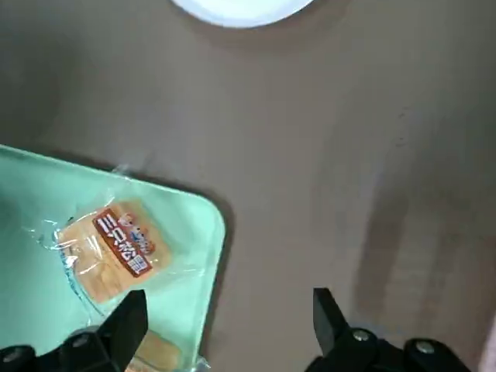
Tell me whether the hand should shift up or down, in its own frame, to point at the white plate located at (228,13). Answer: Go up.
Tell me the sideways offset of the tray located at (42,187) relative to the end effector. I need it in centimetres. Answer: 20.7 centimetres left or so.
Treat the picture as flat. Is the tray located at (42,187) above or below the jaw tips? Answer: In the picture, the tray located at (42,187) is above the jaw tips.
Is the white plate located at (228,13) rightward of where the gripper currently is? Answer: no
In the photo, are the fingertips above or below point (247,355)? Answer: The fingertips appear above point (247,355) in the photo.
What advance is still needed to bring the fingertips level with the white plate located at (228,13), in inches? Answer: 5.2 inches ahead.
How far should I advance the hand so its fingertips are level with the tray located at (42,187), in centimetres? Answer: 15.9 centimetres in the pointing direction.
